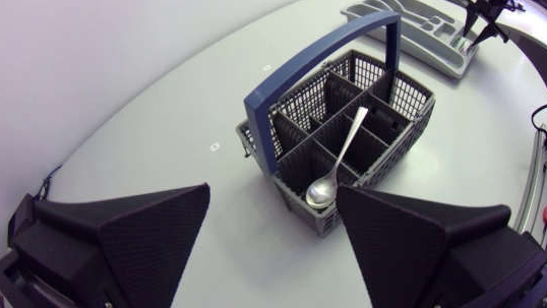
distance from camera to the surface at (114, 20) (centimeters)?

Approx. 43 cm.

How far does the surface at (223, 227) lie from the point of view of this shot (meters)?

Approx. 0.33 m.

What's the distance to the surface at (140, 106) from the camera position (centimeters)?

Approx. 56 cm.

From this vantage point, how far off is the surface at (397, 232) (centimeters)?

Approx. 6 cm.

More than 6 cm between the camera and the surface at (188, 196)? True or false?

True.

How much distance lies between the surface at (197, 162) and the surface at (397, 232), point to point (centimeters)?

Approx. 39 cm.

